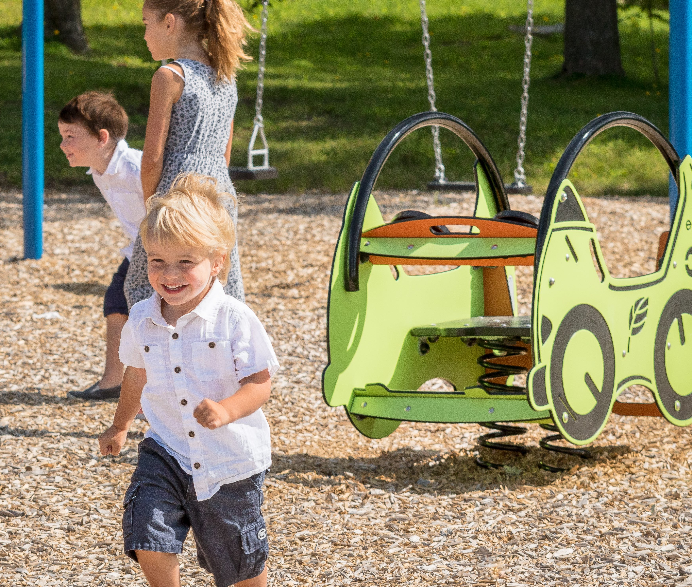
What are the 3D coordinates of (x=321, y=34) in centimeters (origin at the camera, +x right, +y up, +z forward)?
(-44, 469, 3954)

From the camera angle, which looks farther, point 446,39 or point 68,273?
point 446,39

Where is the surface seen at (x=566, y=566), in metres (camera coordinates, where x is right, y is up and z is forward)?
(0.62, -0.76, 6.11)

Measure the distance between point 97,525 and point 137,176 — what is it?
2.31 metres

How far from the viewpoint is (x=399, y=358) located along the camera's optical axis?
27.4 ft

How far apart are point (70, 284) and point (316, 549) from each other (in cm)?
772

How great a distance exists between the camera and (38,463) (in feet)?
25.1

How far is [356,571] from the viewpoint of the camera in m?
6.04

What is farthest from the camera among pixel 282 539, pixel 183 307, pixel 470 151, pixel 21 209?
pixel 470 151

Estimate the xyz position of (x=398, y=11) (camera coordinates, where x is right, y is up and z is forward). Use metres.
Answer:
(1.03, 5.52, 42.89)

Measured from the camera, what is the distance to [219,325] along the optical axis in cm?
468

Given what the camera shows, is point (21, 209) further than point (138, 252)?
Yes

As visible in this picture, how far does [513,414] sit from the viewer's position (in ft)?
24.0

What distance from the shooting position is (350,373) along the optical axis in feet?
25.6

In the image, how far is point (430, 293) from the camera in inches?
346

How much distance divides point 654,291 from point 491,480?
1.01 metres

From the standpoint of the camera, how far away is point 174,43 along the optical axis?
722 centimetres

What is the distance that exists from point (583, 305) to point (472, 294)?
1.94m

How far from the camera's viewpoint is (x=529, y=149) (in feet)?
77.3

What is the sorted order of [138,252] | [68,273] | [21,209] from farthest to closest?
[21,209] > [68,273] > [138,252]

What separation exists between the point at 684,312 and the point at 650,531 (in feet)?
6.26

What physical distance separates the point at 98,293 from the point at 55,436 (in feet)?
17.1

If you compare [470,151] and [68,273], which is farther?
[470,151]
